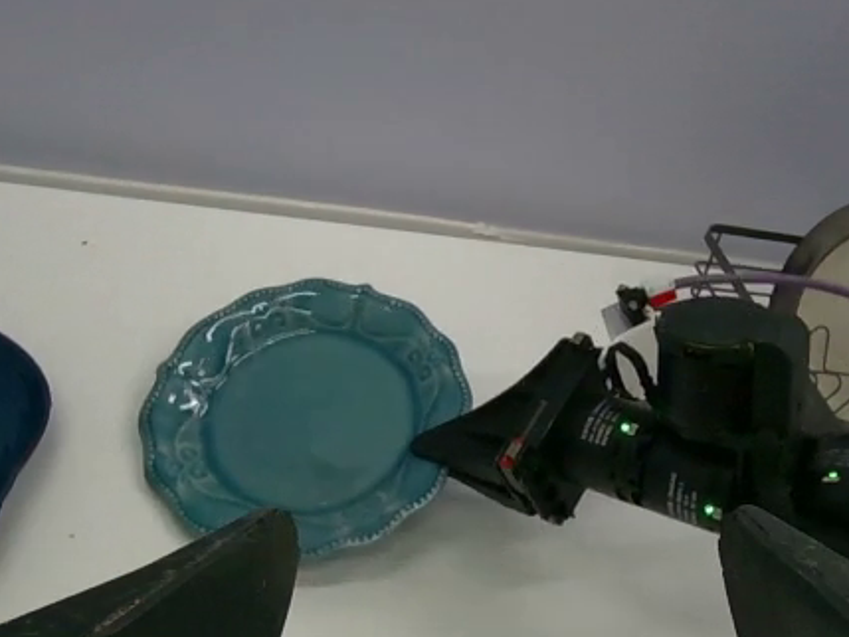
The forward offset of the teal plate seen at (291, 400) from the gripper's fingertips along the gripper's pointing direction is 10 in.
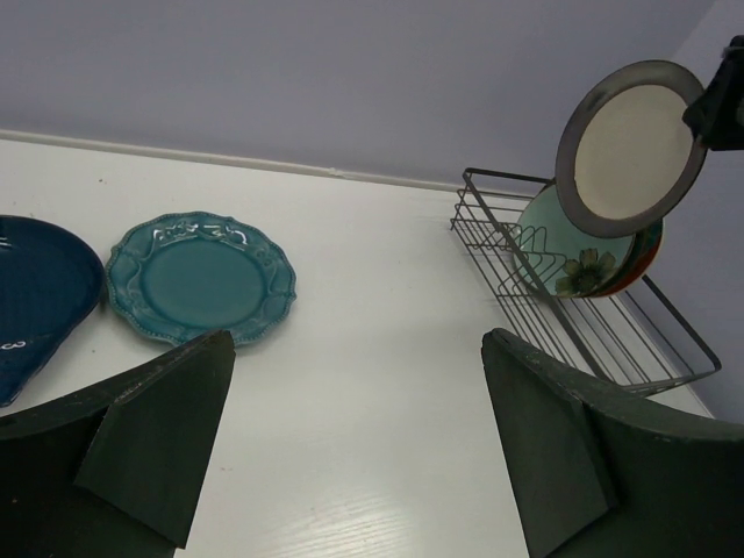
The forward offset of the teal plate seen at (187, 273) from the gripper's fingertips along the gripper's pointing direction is 10 in.
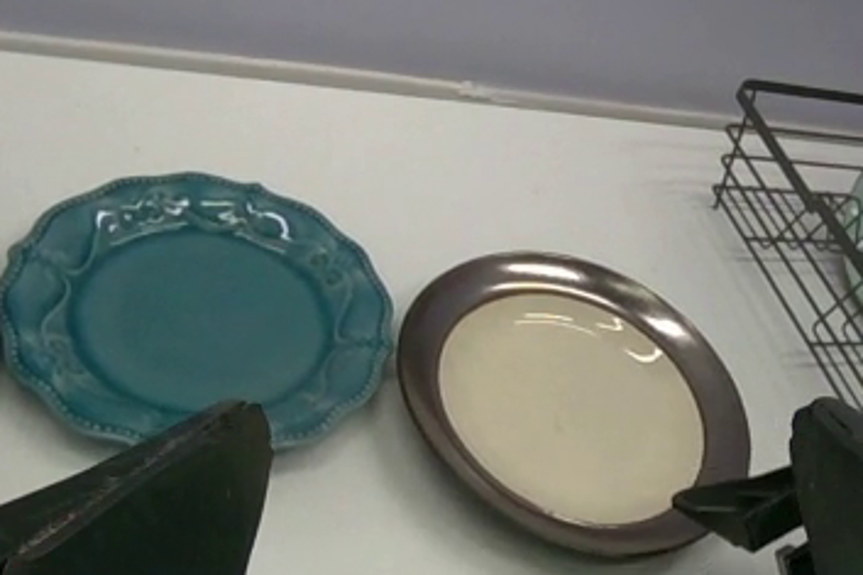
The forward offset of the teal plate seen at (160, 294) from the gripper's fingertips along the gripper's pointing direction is 10 in.
